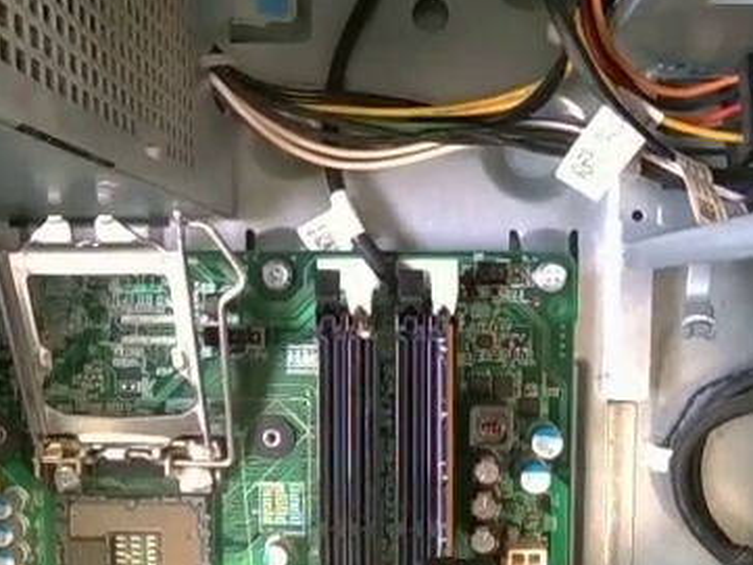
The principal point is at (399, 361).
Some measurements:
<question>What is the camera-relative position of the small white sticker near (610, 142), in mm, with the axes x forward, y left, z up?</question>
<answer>188, -48, 50</answer>
